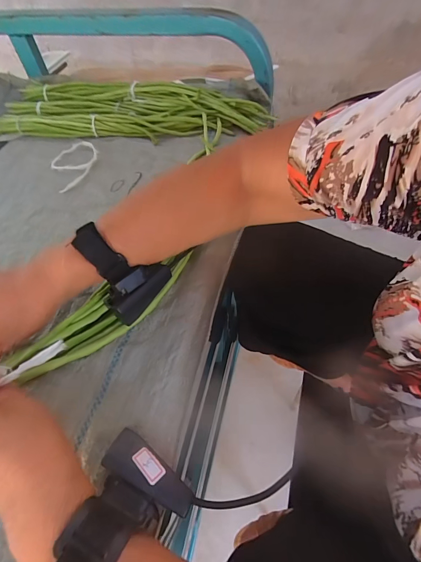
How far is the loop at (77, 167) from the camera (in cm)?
51.2
